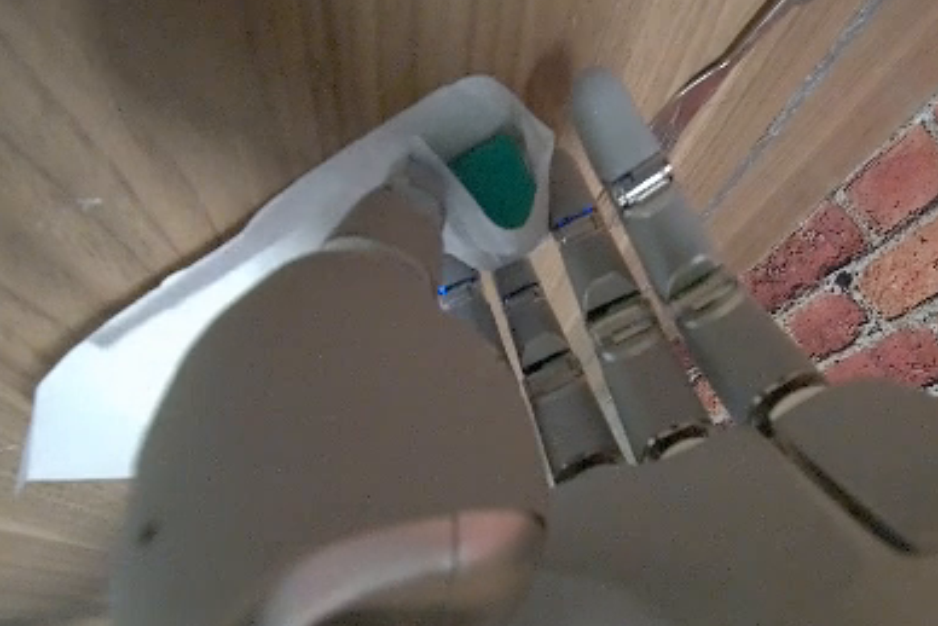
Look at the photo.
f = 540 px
- The small blue-green block: how wide?
- ~1.5 centimeters.
- Depth to the small blue-green block, please.
- ~13.1 centimeters.
